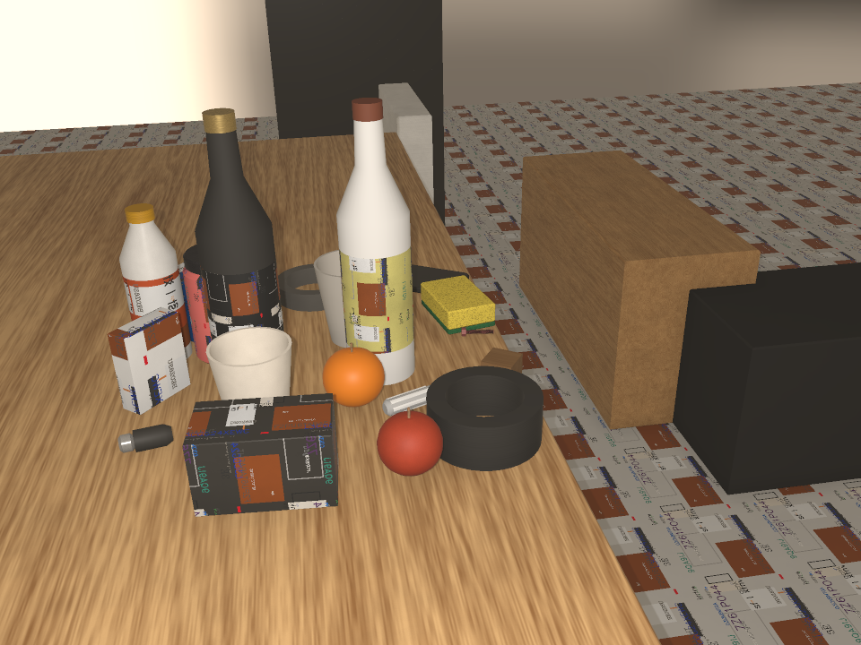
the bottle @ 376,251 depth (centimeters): 85.3
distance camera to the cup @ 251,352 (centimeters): 85.7
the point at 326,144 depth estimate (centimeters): 183.7
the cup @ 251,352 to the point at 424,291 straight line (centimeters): 29.4
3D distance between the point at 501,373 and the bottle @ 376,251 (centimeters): 17.7
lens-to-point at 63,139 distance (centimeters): 483.8
